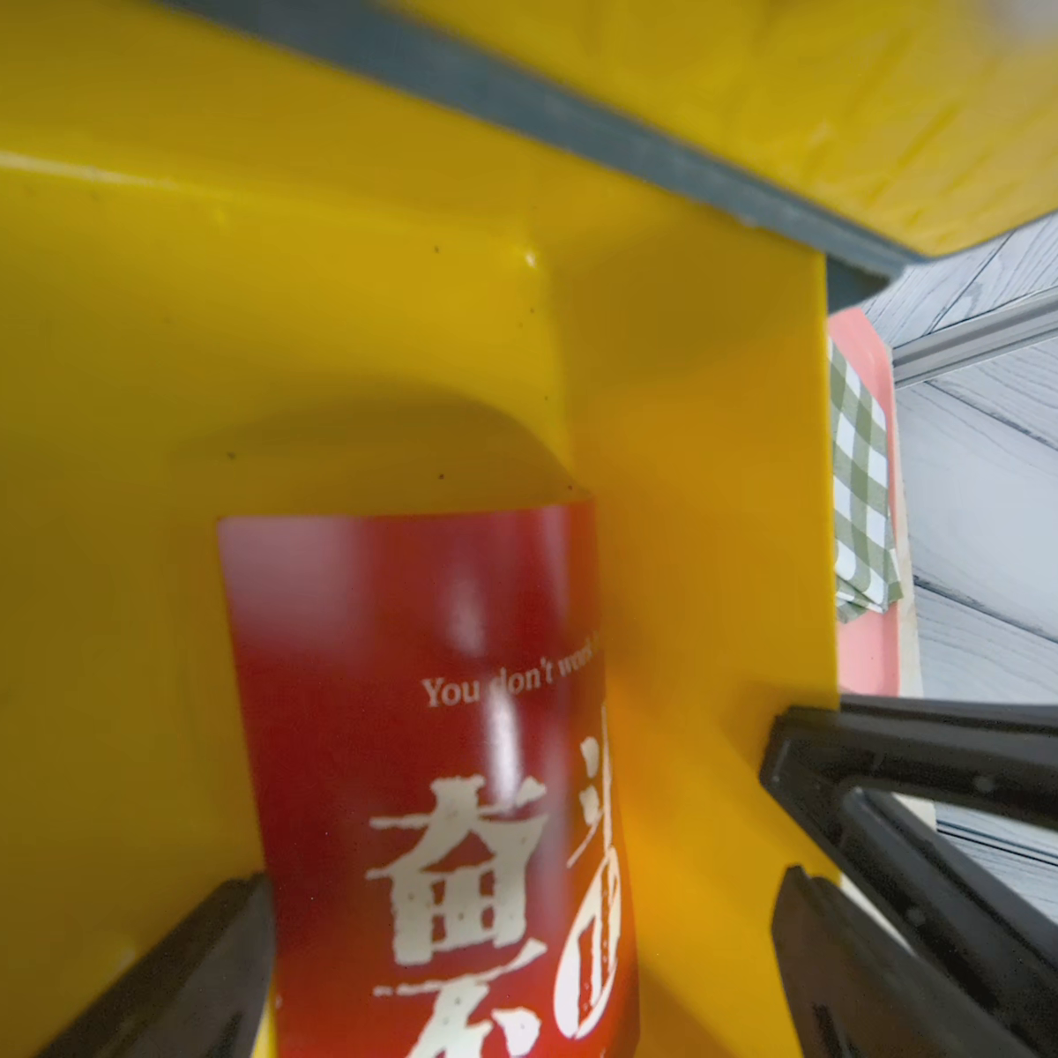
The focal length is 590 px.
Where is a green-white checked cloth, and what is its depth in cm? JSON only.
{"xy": [867, 567], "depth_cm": 41.4}
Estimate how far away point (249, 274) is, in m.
0.087
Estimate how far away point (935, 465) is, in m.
0.582
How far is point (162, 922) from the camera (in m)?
0.086
